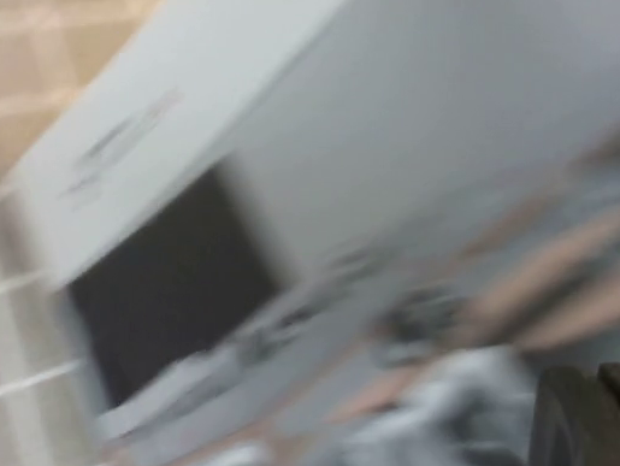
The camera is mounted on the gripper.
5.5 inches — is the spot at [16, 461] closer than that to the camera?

nope

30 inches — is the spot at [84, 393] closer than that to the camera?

yep

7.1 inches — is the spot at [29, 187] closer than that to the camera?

nope

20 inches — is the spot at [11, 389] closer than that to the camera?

yep

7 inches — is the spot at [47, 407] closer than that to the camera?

nope

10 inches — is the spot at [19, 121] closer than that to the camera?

nope

